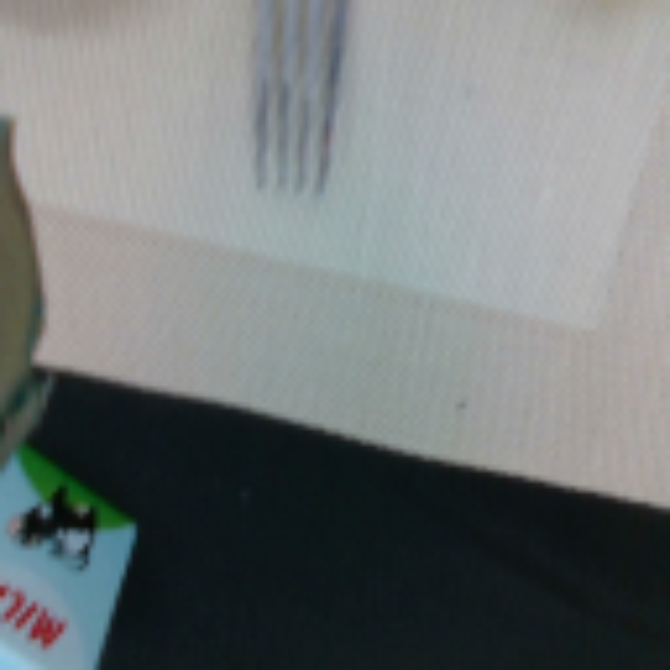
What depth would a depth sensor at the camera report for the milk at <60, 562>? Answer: 22.4 cm
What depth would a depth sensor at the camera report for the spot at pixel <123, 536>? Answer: 23.8 cm
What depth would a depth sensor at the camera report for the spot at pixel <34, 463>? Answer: 22.7 cm
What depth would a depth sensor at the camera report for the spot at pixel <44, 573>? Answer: 21.9 cm
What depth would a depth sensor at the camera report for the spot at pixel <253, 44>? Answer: 17.6 cm
